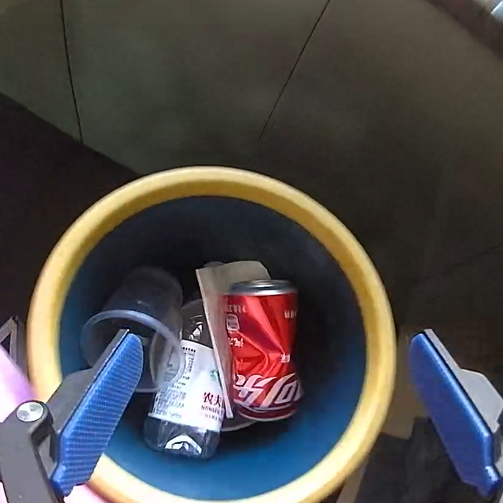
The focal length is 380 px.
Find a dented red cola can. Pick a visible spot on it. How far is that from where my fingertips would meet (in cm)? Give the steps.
Where the fingertips would meet: at (273, 335), depth ≈ 13.1 cm
Dented red cola can: at (263, 309), depth ≈ 27.8 cm
Ahead = object depth - fingertip depth = 27.8 - 13.1 = 14.7 cm
Right of the fingertips ≈ -0.8 cm
Down from the fingertips ≈ 1.9 cm
Total distance = √(ahead² + right² + down²) = √(14.7² + (-0.8)² + 1.9²) = 14.8 cm
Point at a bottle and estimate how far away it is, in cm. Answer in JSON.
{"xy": [185, 419], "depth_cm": 25.7}
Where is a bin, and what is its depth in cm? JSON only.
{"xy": [178, 221], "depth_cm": 26.6}
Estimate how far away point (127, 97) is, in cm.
61.1
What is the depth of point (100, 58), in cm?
54.4
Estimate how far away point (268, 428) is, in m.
0.296
